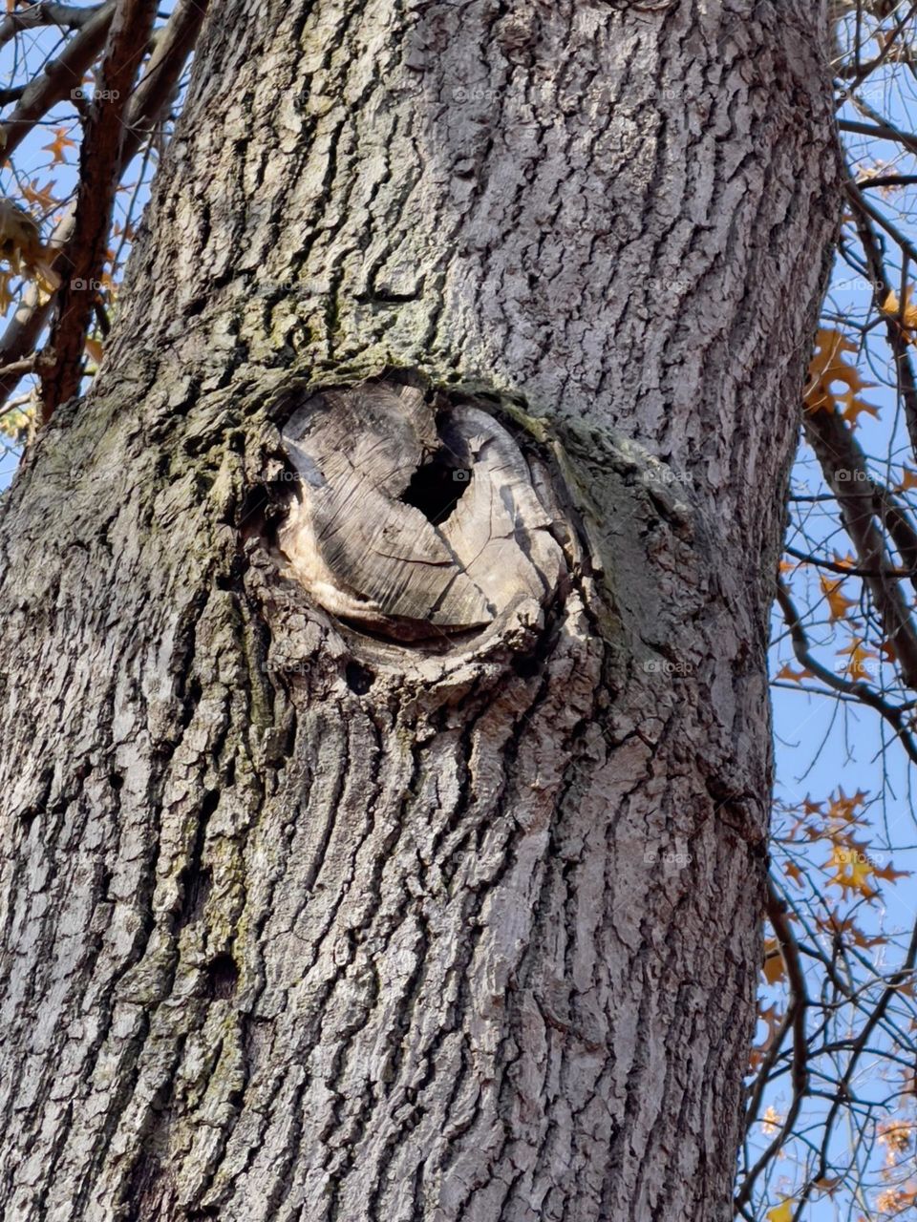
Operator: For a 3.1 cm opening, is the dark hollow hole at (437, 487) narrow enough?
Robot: no
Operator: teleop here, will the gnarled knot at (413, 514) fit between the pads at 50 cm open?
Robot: yes
